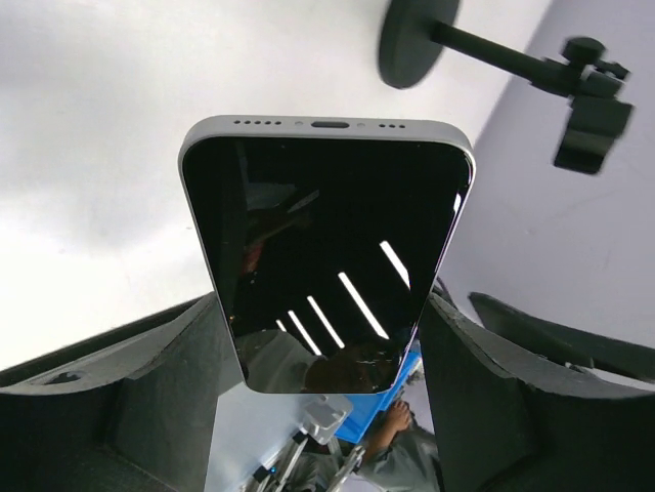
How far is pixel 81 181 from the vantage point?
19.9cm

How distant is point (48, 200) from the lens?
19.1cm

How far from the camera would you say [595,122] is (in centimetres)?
26.9

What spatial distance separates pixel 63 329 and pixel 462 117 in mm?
581

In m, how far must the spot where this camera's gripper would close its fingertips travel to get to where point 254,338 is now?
0.032

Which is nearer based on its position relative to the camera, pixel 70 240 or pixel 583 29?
pixel 70 240

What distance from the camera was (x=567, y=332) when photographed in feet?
0.915

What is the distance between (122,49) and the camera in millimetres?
180

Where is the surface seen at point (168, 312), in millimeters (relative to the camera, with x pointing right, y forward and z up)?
(-126, 312, -46)

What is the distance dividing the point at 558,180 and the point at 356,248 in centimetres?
77.0

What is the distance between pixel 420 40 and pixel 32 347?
1.223 ft

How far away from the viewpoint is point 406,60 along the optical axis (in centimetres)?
35.7

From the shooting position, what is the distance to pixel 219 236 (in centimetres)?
11.1

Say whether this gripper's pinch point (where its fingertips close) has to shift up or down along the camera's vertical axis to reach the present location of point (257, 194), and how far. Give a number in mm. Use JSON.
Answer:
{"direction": "up", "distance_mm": 32}

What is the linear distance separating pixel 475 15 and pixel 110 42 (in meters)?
0.422

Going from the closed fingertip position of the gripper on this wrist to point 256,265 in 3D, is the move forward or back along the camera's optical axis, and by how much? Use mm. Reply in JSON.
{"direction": "back", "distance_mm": 27}

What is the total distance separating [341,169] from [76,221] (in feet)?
0.581

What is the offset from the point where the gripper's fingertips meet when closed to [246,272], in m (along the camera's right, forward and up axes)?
(-0.024, -0.025, 0.011)

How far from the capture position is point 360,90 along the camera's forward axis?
0.354 meters

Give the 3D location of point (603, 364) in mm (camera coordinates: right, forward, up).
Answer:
(181, 263, -74)

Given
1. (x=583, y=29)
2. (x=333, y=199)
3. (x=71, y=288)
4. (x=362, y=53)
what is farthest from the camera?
(x=583, y=29)

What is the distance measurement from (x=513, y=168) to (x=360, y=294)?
0.758 meters

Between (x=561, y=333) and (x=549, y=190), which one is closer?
(x=561, y=333)

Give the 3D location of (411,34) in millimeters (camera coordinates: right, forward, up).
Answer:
(70, 339, 185)

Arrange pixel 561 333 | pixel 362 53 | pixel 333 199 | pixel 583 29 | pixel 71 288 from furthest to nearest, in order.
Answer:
pixel 583 29 > pixel 362 53 > pixel 561 333 > pixel 71 288 > pixel 333 199

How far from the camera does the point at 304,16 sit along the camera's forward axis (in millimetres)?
255

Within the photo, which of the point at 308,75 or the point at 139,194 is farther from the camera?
the point at 308,75
